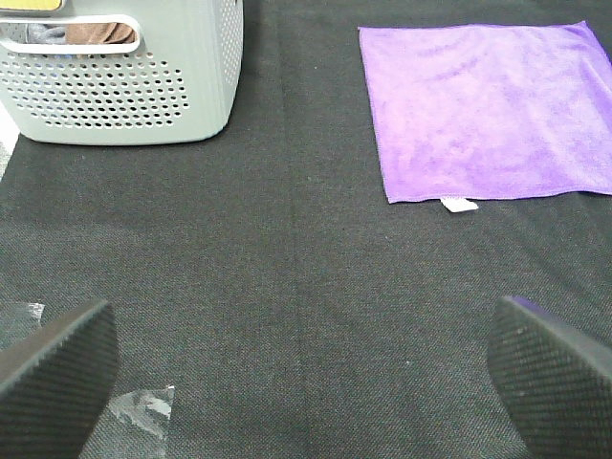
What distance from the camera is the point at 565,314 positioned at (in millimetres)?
329

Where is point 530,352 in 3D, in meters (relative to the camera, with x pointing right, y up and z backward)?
(0.049, -0.031, -0.104)

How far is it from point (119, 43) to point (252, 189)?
0.489ft

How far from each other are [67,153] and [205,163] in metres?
0.124

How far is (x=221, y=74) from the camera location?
39.6 cm

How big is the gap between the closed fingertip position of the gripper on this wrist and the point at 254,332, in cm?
20.7

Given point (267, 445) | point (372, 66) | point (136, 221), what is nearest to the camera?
point (267, 445)

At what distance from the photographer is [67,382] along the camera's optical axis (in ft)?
0.318

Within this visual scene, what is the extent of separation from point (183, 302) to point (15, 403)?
256 mm

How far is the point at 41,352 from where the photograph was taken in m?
0.089

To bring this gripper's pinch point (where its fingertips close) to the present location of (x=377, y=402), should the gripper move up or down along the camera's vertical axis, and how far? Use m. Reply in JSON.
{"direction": "down", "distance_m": 0.086}

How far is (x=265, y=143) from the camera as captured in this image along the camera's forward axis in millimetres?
438

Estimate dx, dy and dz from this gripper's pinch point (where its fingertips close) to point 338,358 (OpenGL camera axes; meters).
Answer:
(0.022, -0.065, -0.186)

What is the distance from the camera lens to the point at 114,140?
0.424m

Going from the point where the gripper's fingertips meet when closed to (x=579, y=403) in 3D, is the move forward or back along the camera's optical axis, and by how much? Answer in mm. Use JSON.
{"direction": "back", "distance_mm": 33}

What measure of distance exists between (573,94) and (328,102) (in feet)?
0.821

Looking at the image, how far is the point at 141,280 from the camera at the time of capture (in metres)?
0.342

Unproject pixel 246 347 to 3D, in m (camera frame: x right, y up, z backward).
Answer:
(-0.038, -0.091, -0.311)

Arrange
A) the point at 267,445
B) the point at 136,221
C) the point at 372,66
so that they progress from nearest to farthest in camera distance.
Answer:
the point at 267,445
the point at 136,221
the point at 372,66

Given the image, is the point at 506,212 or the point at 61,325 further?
the point at 506,212

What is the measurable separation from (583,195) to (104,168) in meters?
0.410

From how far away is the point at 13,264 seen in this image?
35.0 cm

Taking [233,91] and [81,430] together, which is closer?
[81,430]

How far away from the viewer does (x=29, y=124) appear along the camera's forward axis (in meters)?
0.409

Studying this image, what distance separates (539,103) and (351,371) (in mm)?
337

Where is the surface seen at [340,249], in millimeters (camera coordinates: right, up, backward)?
(28, -31, -362)

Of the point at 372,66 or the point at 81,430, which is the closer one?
the point at 81,430
